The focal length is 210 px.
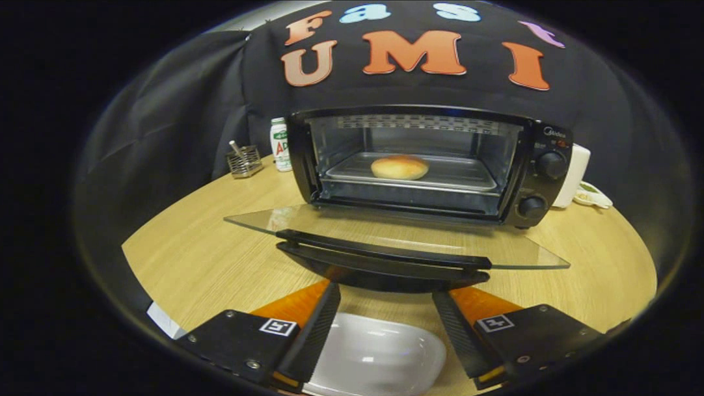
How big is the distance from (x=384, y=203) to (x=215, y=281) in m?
0.29

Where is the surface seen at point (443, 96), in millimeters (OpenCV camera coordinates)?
(277, -381, 564)

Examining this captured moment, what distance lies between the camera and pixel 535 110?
1.426ft

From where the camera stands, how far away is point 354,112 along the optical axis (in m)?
0.21

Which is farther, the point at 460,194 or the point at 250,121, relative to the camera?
the point at 250,121

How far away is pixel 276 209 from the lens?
1.283 ft

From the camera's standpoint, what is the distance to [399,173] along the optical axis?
0.932 ft

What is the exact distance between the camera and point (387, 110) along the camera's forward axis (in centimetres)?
19.9

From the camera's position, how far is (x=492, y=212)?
236 mm

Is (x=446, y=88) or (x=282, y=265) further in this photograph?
(x=446, y=88)

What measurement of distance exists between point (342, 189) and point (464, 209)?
182mm

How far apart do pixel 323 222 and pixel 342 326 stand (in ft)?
0.64

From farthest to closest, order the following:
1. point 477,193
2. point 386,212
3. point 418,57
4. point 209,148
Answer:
point 209,148 > point 418,57 > point 386,212 > point 477,193

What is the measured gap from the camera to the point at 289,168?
562mm

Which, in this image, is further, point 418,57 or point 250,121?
point 250,121

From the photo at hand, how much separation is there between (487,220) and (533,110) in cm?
58.2

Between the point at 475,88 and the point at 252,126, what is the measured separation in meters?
0.99

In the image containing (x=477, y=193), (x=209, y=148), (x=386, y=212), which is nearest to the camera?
(x=477, y=193)

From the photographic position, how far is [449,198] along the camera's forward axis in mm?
267

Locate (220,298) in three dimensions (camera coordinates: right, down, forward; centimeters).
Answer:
(-18.4, 14.6, 21.3)

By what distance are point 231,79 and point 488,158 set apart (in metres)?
1.12

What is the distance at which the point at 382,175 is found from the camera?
0.963 ft

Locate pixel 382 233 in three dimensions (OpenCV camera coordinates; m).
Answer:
(0.042, 0.057, 0.293)
